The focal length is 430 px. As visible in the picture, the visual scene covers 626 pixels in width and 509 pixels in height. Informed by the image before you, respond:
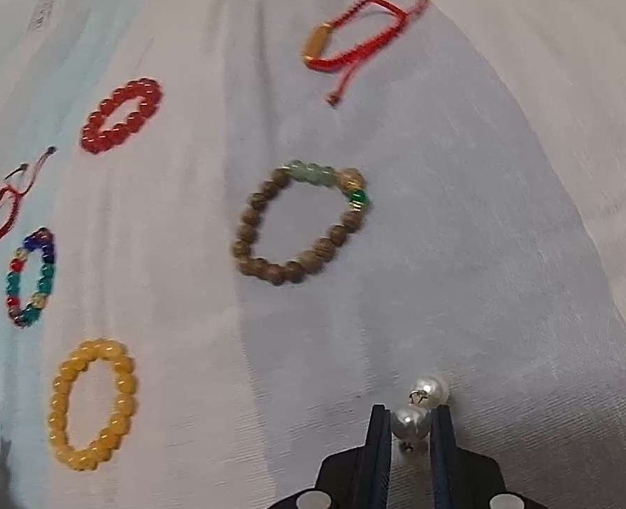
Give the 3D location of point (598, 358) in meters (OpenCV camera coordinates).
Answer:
(0.099, 0.035, 0.124)

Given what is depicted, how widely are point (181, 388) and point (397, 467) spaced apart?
0.099 m

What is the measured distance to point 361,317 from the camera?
16.4cm

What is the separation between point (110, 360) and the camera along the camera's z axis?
19.9 centimetres

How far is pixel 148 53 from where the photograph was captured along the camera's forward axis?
35.5 centimetres

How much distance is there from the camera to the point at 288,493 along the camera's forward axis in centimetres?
14.3

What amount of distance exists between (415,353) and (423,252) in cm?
4.1

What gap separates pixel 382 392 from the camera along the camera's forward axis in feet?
0.485

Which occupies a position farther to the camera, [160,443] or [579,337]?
[160,443]

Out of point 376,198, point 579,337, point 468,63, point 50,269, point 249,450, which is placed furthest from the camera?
point 50,269

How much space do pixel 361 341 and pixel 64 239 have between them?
219 mm

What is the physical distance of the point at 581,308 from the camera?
134 mm

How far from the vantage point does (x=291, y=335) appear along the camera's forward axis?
17.0cm

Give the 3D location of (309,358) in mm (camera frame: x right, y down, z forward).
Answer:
(-2, 40, 164)

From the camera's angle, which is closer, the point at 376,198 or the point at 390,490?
the point at 390,490

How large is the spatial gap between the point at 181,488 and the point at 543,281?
0.169 m

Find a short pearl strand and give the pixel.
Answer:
[429, 391]

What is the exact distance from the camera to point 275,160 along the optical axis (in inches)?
8.48
